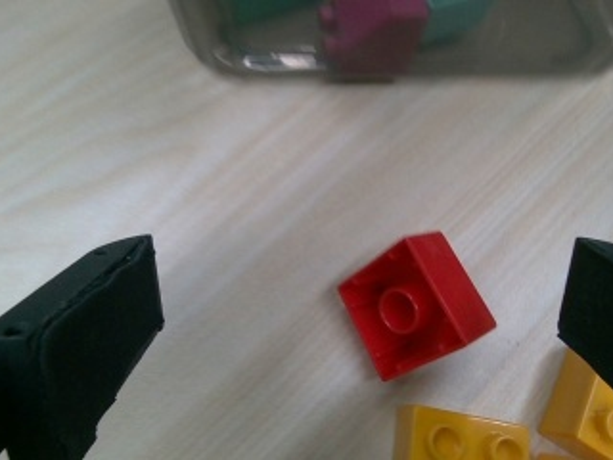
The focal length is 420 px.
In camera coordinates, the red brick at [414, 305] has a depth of 0.111 m.
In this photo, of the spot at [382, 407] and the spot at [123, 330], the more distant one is the spot at [382, 407].
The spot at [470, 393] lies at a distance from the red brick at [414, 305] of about 0.044 m.
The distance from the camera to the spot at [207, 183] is 0.156 m.
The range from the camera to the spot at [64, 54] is 0.177 m.
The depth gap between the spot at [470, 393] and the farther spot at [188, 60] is 0.048 m.
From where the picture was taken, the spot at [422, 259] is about 0.111 m away.
